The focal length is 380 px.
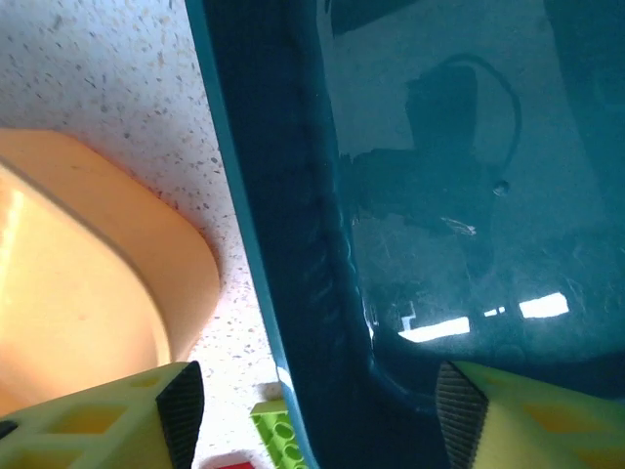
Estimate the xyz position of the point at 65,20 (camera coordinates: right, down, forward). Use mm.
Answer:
(-121, -106, 184)

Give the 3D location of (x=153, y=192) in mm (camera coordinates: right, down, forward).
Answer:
(-85, -24, 203)

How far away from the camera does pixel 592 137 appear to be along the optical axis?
138 mm

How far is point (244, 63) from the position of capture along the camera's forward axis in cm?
11.6

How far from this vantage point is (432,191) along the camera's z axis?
0.161m

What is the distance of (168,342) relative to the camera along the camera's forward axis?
149 mm

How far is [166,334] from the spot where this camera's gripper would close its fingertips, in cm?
8.0

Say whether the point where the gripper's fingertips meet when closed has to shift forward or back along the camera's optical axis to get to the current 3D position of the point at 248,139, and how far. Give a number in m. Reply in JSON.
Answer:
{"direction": "forward", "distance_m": 0.024}

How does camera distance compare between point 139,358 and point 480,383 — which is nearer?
point 480,383

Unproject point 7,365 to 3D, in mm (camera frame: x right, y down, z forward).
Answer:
(-238, 99, 294)

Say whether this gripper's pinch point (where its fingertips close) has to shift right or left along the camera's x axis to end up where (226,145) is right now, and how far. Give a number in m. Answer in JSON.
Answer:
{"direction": "left", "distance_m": 0.027}

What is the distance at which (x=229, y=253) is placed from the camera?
0.663ft

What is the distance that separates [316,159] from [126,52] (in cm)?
10.7

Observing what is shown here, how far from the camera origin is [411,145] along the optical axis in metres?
0.157

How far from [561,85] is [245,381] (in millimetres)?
213

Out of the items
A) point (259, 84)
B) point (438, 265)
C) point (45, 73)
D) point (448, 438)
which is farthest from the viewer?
point (45, 73)

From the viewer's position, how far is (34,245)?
9.33 inches

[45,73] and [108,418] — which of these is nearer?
[108,418]

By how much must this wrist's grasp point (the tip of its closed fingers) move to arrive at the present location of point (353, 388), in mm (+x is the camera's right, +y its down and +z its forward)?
(17, 37, 89)

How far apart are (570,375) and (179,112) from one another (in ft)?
0.715

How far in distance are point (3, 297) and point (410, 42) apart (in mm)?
302

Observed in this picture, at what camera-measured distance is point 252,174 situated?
0.386ft

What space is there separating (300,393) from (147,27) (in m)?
0.172

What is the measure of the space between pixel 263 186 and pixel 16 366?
295 millimetres

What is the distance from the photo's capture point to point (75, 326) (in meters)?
0.254

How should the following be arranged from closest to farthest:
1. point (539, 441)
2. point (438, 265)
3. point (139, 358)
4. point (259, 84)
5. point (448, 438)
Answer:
point (539, 441) < point (448, 438) < point (259, 84) < point (438, 265) < point (139, 358)
